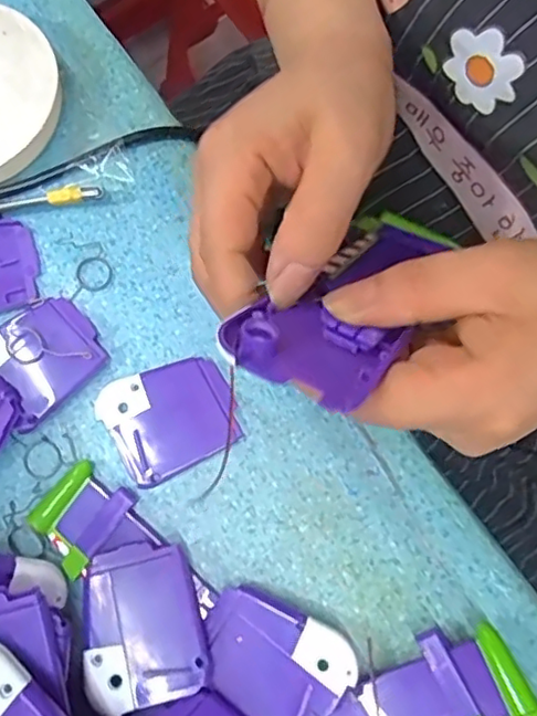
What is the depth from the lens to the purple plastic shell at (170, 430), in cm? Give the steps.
Edge pixels: (115, 444), (228, 385)
Real size across the view ≈ 6.2 cm
Size in the image = √((228 - 115)² + (444 - 385)²) = 127 px
Focal length ≈ 650 px
Distance = focal length × real size / size in the image = 650 × 6.2 / 127 = 31.7 cm
